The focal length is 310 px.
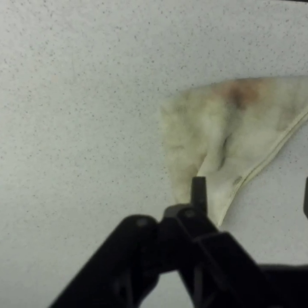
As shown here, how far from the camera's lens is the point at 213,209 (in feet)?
1.364

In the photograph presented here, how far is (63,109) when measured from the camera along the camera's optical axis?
383 mm

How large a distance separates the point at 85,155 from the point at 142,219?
302mm

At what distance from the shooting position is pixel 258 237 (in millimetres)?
448

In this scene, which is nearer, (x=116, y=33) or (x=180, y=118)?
(x=116, y=33)

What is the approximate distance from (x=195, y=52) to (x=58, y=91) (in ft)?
0.523

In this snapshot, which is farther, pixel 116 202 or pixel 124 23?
pixel 116 202

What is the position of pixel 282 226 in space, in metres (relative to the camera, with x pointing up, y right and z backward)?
(-0.105, 0.186, -0.434)

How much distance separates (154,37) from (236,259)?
288mm

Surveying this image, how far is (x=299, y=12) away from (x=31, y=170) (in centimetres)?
36.8

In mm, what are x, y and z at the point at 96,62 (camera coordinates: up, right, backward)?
(99, -61, -351)

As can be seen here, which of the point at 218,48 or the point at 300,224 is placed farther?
the point at 300,224

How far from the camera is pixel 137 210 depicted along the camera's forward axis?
1.458ft

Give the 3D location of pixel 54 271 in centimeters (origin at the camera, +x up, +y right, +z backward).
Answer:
(-18.4, -15.4, -51.8)

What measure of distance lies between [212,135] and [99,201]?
182mm

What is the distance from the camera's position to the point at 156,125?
37.9 centimetres

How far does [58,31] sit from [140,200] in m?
0.227

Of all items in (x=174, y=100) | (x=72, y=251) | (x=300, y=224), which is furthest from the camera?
(x=72, y=251)

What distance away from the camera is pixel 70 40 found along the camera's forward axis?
343 mm

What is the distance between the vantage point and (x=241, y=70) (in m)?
0.337

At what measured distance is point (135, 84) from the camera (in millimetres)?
358

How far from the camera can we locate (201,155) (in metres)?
0.391

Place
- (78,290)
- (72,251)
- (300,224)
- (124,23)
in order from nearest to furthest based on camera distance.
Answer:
1. (78,290)
2. (124,23)
3. (300,224)
4. (72,251)
